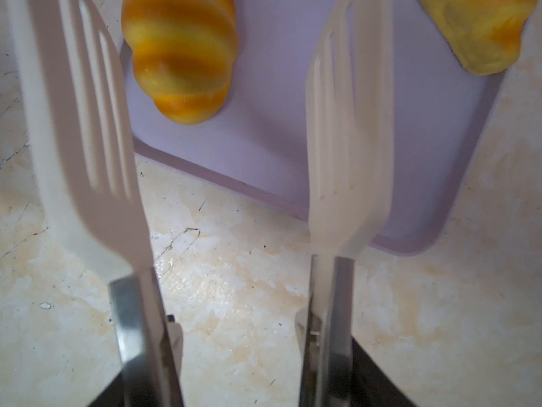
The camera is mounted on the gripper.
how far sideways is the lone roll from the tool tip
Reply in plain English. Seen from the wrist camera, the lone roll is offset from the fingertips by 3.5 centimeters left.
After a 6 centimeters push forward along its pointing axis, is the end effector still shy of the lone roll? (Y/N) Y
